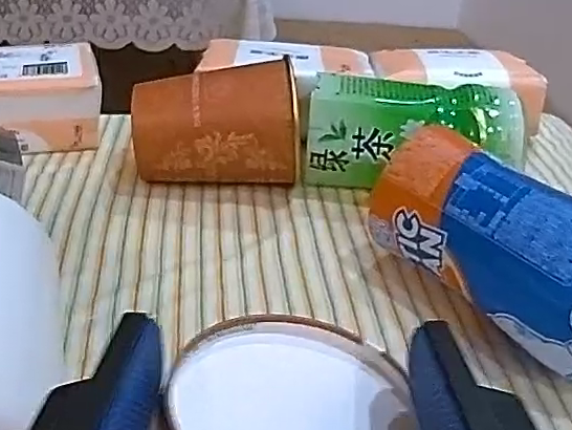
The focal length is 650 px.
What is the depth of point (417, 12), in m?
1.862
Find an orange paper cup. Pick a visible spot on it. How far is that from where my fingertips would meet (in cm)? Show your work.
Where the fingertips would meet: at (285, 326), depth: about 13.1 cm
Orange paper cup: at (220, 123), depth: about 32.5 cm
Ahead = object depth - fingertip depth = 32.5 - 13.1 = 19.4 cm
Right of the fingertips: about -3.3 cm
Down from the fingertips: about -5.2 cm
Distance = sqrt(ahead^2 + right^2 + down^2) = sqrt(19.4^2 + (-3.3)^2 + (-5.2)^2) = 20.4 cm
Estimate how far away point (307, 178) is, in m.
0.358
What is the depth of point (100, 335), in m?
0.245
